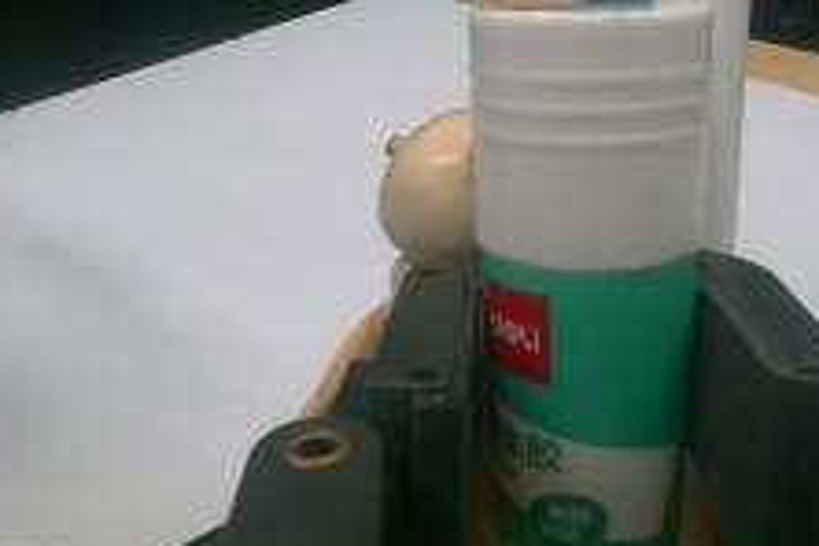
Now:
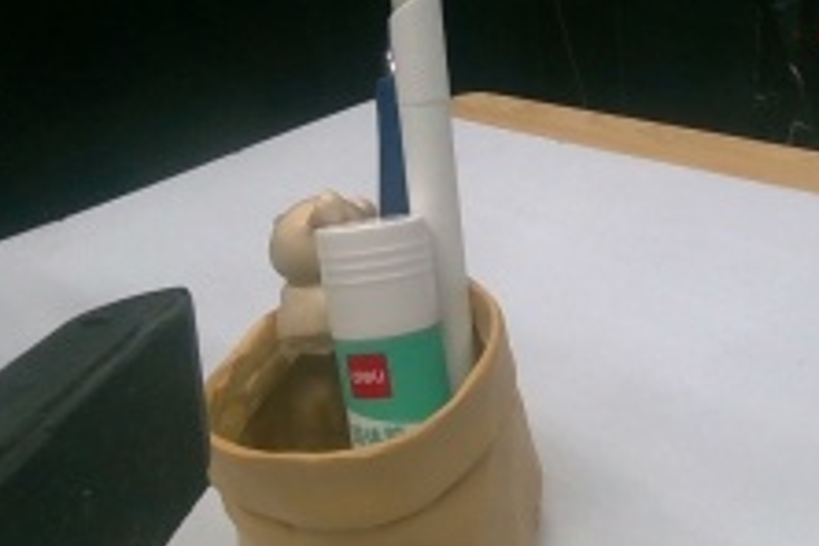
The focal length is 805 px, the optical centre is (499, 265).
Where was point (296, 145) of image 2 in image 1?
[310, 35]
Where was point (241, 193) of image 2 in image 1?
[245, 91]
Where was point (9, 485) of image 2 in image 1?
on the gripper
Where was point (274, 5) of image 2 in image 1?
out of view
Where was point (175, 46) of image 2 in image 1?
out of view
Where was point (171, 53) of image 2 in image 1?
out of view
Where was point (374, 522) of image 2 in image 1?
out of view
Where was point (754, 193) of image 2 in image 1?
out of view
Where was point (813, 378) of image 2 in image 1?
out of view
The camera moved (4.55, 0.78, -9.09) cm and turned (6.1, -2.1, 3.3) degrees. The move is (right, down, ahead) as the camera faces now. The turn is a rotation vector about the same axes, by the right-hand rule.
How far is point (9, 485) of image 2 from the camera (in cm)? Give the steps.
In image 1: it moves with the camera, so can't triangulate
Depth: about 5.9 cm
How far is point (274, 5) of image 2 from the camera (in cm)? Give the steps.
In image 1: out of view, so can't triangulate
Depth: about 117.7 cm
